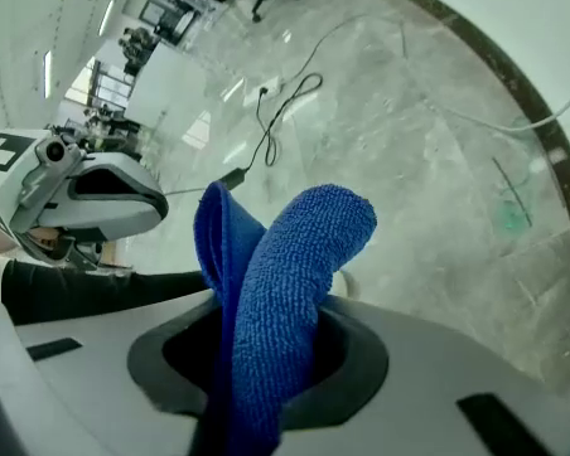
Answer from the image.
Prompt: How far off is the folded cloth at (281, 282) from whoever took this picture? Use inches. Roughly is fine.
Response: Roughly 3 inches.

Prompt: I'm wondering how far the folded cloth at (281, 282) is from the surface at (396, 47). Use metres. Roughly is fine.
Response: It comes to 0.78 metres.

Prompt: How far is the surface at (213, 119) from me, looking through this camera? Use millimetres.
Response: The surface at (213, 119) sits about 1085 millimetres away.

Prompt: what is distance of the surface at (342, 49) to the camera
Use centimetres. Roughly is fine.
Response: Somewhere near 54 centimetres.

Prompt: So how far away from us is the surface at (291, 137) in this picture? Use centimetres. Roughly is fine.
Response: 67 centimetres from the camera.

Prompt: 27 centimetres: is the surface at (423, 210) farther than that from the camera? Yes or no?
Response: Yes

